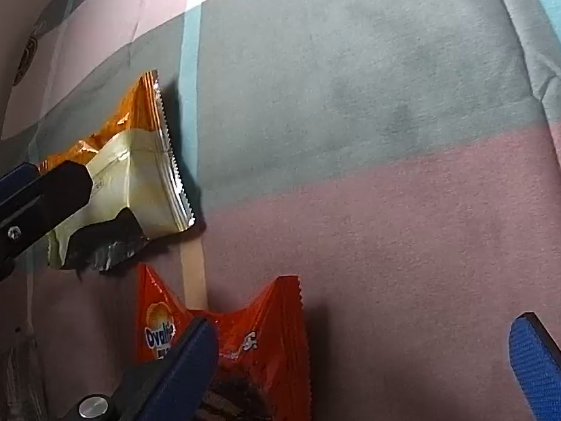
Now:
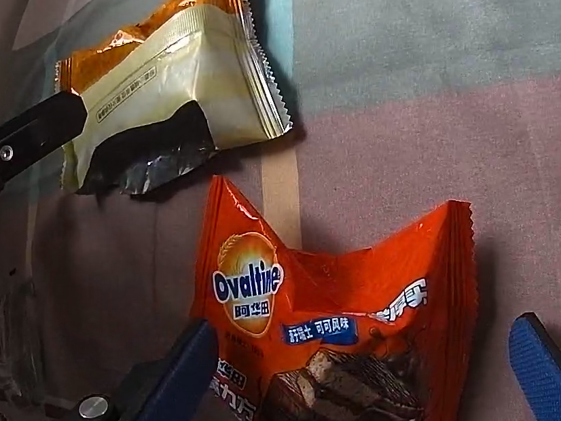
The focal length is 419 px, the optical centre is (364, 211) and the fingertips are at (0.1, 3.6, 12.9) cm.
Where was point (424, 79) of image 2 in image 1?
[280, 179]
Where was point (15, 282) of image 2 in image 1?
[20, 338]
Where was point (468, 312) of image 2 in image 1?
[301, 354]
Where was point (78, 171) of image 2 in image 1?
[60, 252]
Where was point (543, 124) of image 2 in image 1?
[362, 208]
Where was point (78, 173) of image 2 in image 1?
[60, 254]
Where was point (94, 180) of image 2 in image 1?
[72, 259]
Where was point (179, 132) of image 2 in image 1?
[123, 227]
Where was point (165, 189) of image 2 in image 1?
[120, 267]
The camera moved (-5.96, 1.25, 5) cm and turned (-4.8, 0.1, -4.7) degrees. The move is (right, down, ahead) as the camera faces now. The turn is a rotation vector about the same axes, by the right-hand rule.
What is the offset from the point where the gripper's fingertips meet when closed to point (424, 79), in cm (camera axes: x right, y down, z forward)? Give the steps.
In image 1: (280, 179)
Lens distortion: small
Corrected for the turn = (280, 179) rotated by (4.8, -0.1, 4.7) degrees = (283, 136)
Disparity in x = 283 − 424 = -141 px
Pixels from centre = 283 − 364 = -81 px
Depth = (focal length × move right − pixels from centre × move ahead) ÷ disparity = (419 × (-5.96) − (-81) × 5) ÷ (-141) = (-2497.24 − (-405)) ÷ (-141) = -2092.24 ÷ (-141) = 14.8 cm
Right of the camera ≈ 2.2 cm
Down from the camera ≈ -4.9 cm
Offset = (right, down, depth) − fingertips = (2.2, -4.9, 14.8) − (0.1, 3.6, 12.9) = (2.1, -8.5, 1.9) cm
Between the fingers? no
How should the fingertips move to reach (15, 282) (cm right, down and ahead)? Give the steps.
In image 1: (20, 338)
Lens distortion: too large to triangulate
Estimated depth ≈ 21.7 cm
Right of the camera ≈ -24.8 cm
Down from the camera ≈ 5.1 cm
Offset = (right, down, depth) − fingertips = (-24.8, 5.1, 21.7) − (0.1, 3.6, 12.9) = (-24.9, 1.5, 8.8) cm
Between the fingers? no
